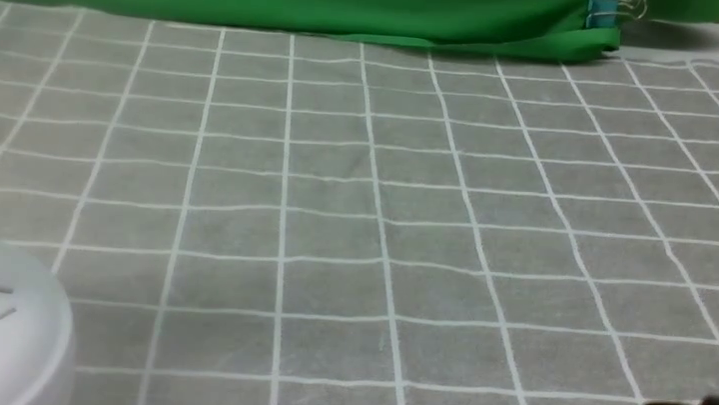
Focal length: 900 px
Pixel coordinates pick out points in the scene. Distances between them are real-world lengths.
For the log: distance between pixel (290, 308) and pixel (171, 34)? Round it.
30 cm

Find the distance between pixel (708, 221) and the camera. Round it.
49 cm

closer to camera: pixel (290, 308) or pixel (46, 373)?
pixel (46, 373)

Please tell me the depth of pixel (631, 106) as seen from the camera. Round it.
61 cm

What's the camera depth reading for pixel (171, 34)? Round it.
62 cm

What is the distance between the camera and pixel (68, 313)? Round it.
33 cm

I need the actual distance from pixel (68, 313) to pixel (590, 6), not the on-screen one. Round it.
46 cm

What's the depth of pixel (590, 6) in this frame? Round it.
65 cm

